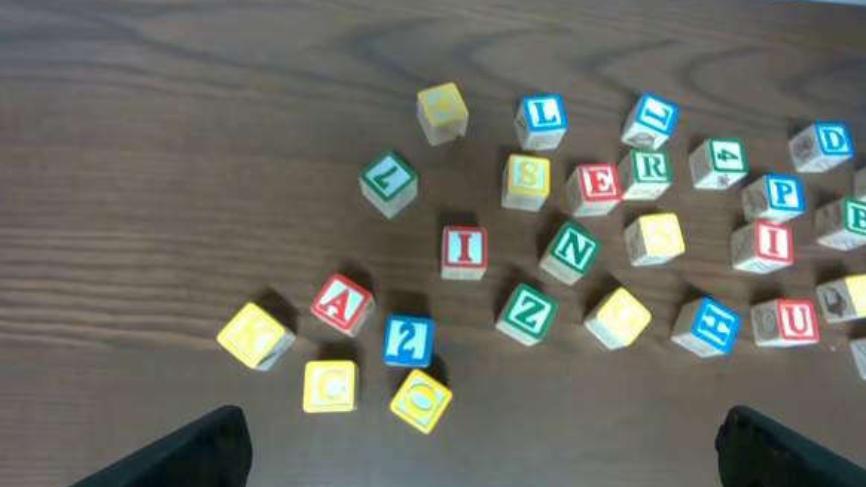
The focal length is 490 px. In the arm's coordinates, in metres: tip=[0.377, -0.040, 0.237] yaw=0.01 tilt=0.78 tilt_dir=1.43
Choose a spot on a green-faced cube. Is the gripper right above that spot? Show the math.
Green-faced cube: at (524, 322)
Where the gripper would land: (426, 423)
Offset right in the image ≈ 0.063 m
Offset up in the image ≈ 0.065 m
Image right, in the arm's axes = (cos(yaw), sin(yaw)) = (cos(0.01), sin(0.01)) = (1.000, 0.010)
Image up, in the arm's axes = (-sin(yaw), cos(yaw)) = (-0.010, 1.000)
Move = offset right × image right + offset up × image up = 0.063 × (1.000, 0.010) + 0.065 × (-0.010, 1.000) = (0.062, 0.066) m
New position = tip + move = (0.377, -0.040) + (0.062, 0.066) = (0.439, 0.026) m
Distance to move = √(0.062² + 0.066²) = 0.091 m
Lined up (within 0.02 m)? 0.091 ≥ 0.02, so no
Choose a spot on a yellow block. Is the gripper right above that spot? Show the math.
Yellow block: at (421, 399)
Where the gripper would land: (426, 423)
Offset right in the image ≈ -0.003 m
Offset up in the image ≈ 0.015 m
Image right, in the arm's axes = (cos(yaw), sin(yaw)) = (cos(0.01), sin(0.01)) = (1.000, 0.010)
Image up, in the arm's axes = (-sin(yaw), cos(yaw)) = (-0.010, 1.000)
Move = offset right × image right + offset up × image up = -0.003 × (1.000, 0.010) + 0.015 × (-0.010, 1.000) = (-0.003, 0.015) m
New position = tip + move = (0.377, -0.040) + (-0.003, 0.015) = (0.374, -0.025) m
Distance to move = √((-0.003)² + 0.015²) = 0.015 m
Lined up (within 0.02 m)? 0.015 < 0.02, so yes
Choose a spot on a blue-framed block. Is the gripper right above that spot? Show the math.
Blue-framed block: at (408, 335)
Where the gripper would land: (426, 423)
Offset right in the image ≈ -0.013 m
Offset up in the image ≈ 0.054 m
Image right, in the arm's axes = (cos(yaw), sin(yaw)) = (cos(0.01), sin(0.01)) = (1.000, 0.010)
Image up, in the arm's axes = (-sin(yaw), cos(yaw)) = (-0.010, 1.000)
Move = offset right × image right + offset up × image up = -0.013 × (1.000, 0.010) + 0.054 × (-0.010, 1.000) = (-0.014, 0.054) m
New position = tip + move = (0.377, -0.040) + (-0.014, 0.054) = (0.363, 0.014) m
Distance to move = √((-0.014)² + 0.054²) = 0.056 m
Lined up (within 0.02 m)? 0.056 ≥ 0.02, so no
